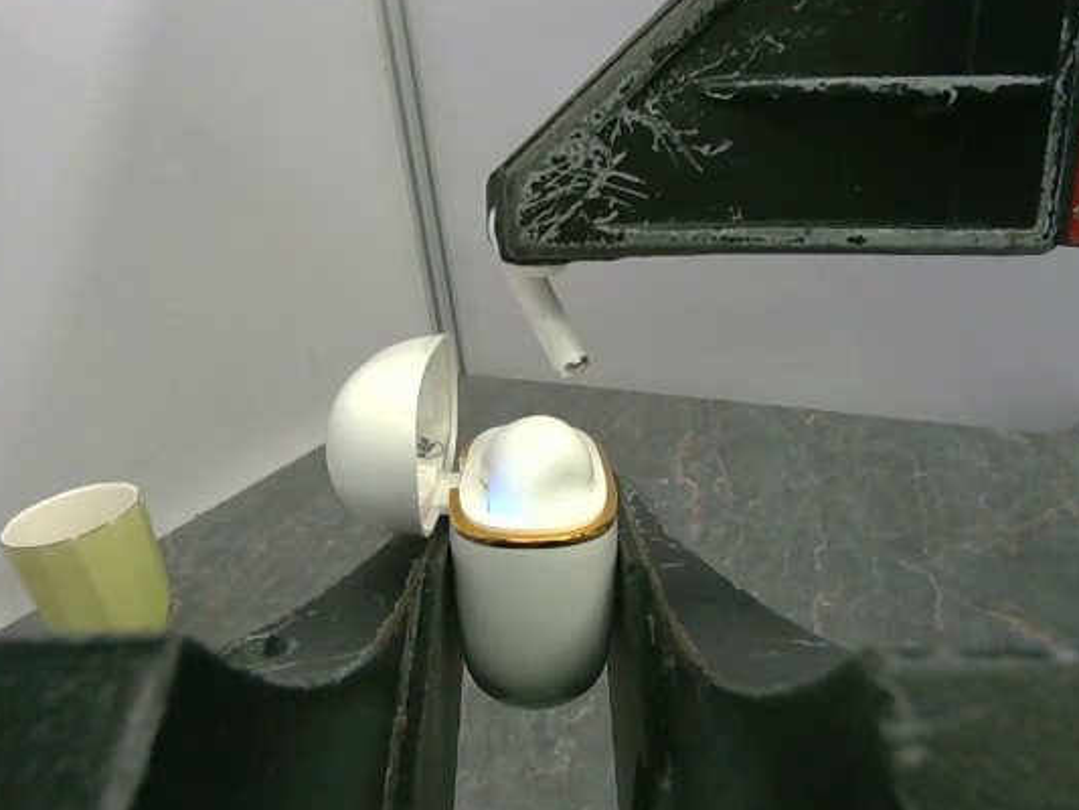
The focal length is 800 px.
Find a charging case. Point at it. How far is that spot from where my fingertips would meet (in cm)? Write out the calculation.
Where the fingertips would meet: pixel (541, 497), depth ~ 14.9 cm
Charging case: pixel (531, 501), depth ~ 10.0 cm
Ahead = object depth - fingertip depth = 10.0 - 14.9 = -4.9 cm
Right of the fingertips ~ -0.1 cm
Down from the fingertips ~ -0.6 cm
Total distance = sqrt(ahead**2 + right**2 + down**2) = sqrt((-4.9)**2 + (-0.1)**2 + (-0.6)**2) = 4.9 cm
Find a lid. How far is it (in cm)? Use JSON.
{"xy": [391, 426], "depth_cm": 10.2}
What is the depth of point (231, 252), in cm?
78.2
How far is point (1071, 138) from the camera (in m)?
0.11
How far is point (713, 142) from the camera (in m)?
0.12
